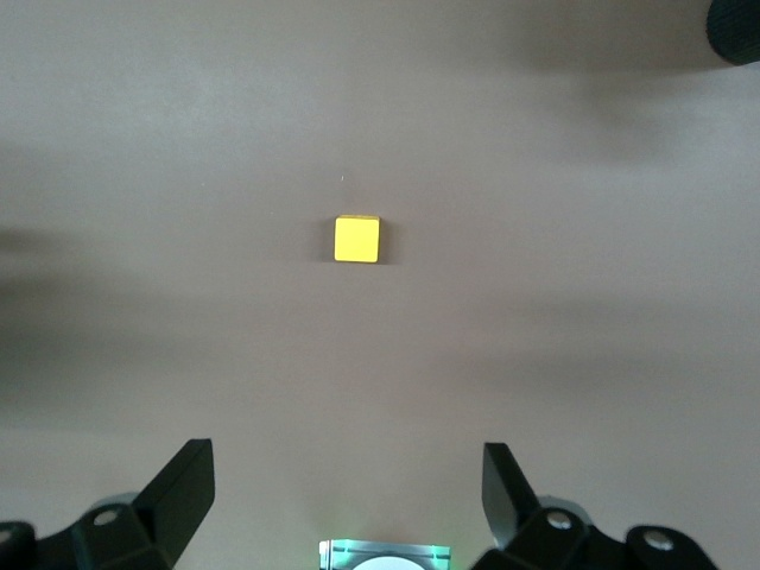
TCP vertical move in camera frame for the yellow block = Up
